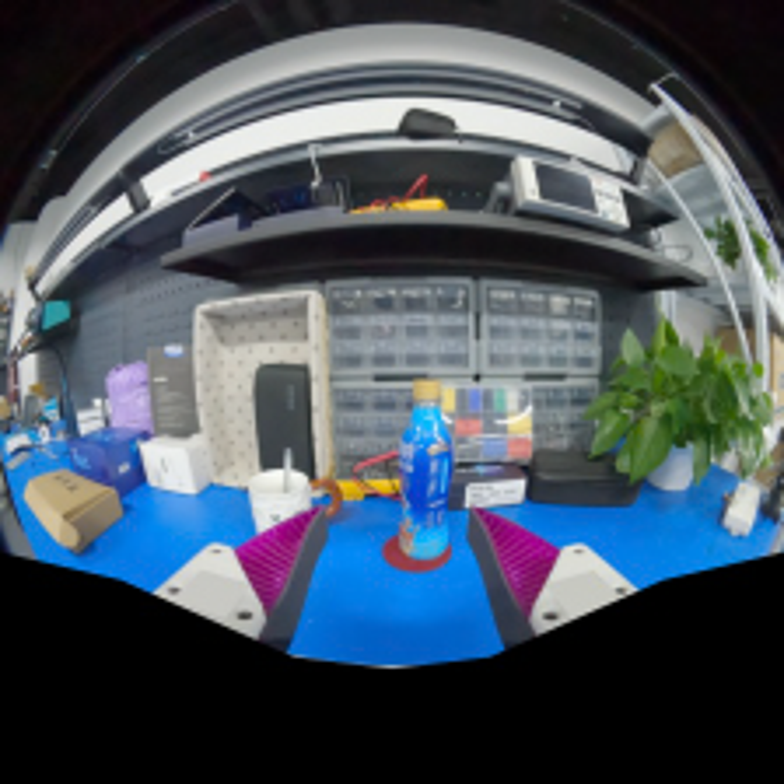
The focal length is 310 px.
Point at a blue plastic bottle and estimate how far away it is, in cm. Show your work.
Position in the image: (425, 446)
Endpoints: (400, 469), (449, 469)
Size in pixels = 449 - 400 = 49 px
True size: about 5.1 cm
Depth = focal length * true size / size in pixels = 310 * 5.1 / 49 = 32.3 cm
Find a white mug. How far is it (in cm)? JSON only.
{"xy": [271, 505], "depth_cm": 31.8}
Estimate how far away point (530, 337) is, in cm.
53.4
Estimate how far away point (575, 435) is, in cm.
55.4
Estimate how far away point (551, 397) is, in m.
0.548
